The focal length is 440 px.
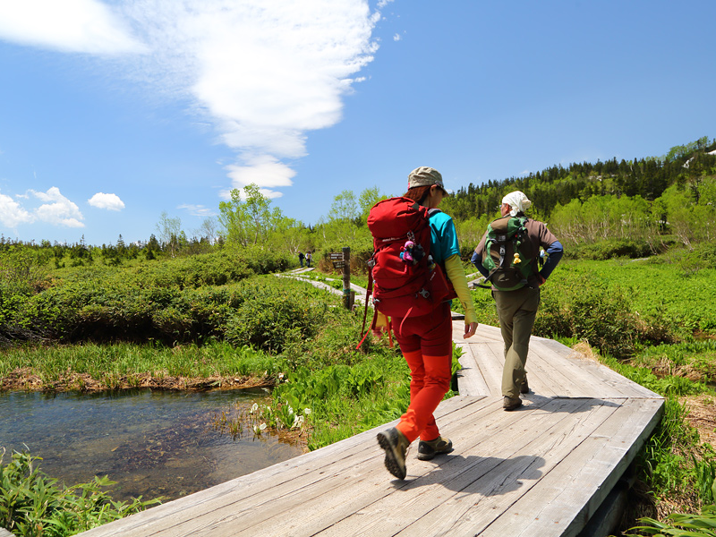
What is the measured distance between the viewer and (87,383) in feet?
28.8

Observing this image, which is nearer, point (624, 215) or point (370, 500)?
point (370, 500)

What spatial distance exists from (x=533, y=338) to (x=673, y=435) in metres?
3.73

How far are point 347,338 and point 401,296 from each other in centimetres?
710

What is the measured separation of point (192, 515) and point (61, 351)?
10.2 metres

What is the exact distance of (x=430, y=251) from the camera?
2802 mm

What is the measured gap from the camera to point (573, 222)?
66.9m

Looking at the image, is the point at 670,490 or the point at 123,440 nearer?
the point at 670,490

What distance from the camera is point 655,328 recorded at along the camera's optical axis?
10.4 m

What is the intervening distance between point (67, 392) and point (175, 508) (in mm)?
7663

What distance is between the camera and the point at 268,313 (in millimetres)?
10864

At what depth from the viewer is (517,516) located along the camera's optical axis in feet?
7.73

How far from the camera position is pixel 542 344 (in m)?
7.34

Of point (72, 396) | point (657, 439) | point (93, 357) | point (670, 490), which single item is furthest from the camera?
point (93, 357)

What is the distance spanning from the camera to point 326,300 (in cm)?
1319

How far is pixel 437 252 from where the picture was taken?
2807 millimetres

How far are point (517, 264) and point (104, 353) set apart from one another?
32.3 ft

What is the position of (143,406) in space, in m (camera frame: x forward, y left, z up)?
(7.52, 3.65, -2.36)

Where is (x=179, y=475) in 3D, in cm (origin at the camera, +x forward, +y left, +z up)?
(484, 196, -228)

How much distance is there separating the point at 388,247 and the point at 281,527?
5.38ft

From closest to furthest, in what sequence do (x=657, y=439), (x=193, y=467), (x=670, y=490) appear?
(x=670, y=490) < (x=657, y=439) < (x=193, y=467)

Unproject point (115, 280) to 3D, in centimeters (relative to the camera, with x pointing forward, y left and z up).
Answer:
(1580, 870, -44)

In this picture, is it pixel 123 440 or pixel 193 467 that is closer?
pixel 193 467
